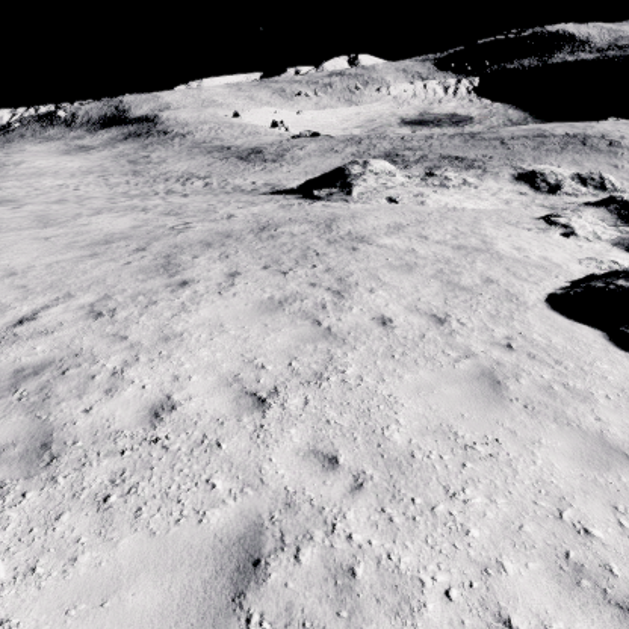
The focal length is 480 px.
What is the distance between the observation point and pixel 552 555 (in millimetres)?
3647

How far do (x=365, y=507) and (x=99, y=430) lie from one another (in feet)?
9.40

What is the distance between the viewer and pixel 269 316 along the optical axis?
8231 mm

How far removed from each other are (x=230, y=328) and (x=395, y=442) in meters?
3.62

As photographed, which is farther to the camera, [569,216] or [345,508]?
[569,216]

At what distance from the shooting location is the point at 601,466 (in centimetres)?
476

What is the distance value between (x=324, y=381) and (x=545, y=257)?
11.2m

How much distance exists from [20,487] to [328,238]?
1225 centimetres

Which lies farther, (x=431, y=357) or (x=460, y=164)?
(x=460, y=164)

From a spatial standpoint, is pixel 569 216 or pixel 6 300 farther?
pixel 569 216

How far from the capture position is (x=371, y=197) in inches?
1072

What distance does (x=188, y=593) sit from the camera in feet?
10.8

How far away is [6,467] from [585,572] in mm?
5005

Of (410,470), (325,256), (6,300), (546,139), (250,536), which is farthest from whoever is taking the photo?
(546,139)

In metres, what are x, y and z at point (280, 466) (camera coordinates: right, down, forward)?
(-0.32, 1.47, 4.58)

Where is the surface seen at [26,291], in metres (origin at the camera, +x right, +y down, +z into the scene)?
(-5.57, -0.43, 9.74)

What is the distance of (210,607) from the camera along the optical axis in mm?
3182

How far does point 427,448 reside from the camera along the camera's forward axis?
4915 mm

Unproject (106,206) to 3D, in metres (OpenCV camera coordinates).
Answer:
(-11.07, -5.71, 26.93)

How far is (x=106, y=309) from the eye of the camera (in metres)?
8.63

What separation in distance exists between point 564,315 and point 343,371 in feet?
17.4

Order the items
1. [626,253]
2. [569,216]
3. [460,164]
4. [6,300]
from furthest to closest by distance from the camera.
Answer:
[460,164], [569,216], [626,253], [6,300]

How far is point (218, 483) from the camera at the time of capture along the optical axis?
171 inches
